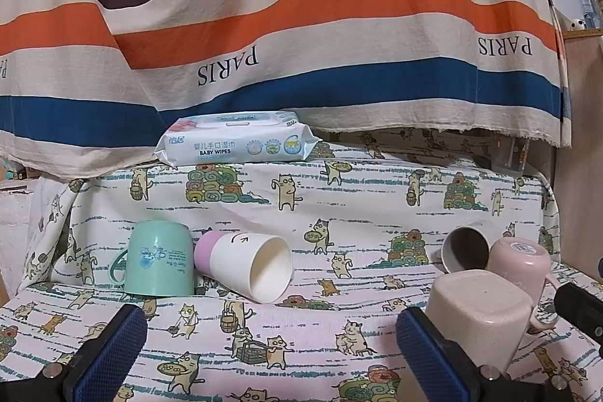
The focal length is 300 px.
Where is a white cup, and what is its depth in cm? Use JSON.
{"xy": [218, 252], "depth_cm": 33.8}
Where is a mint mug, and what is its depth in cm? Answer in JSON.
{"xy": [159, 252], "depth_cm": 32.1}
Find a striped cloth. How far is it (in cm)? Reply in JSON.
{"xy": [135, 16], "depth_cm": 32.2}
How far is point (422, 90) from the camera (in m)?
0.366
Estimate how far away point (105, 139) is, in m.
0.351
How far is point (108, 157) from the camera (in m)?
0.360
